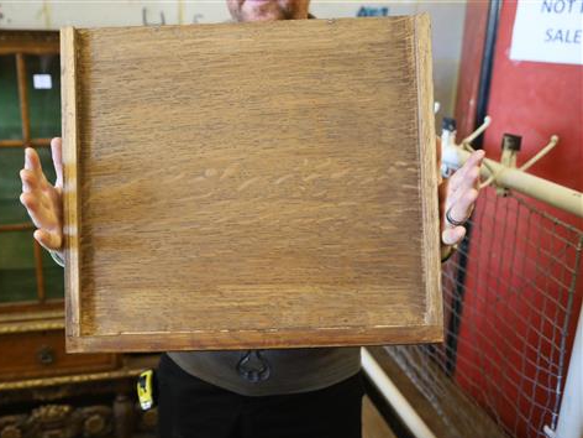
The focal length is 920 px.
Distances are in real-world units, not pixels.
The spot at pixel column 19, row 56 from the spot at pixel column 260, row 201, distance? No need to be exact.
Approximately 1.2 m

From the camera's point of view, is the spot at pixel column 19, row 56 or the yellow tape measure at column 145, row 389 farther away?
The spot at pixel column 19, row 56

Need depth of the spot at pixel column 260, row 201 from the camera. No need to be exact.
Approximately 1.3 m

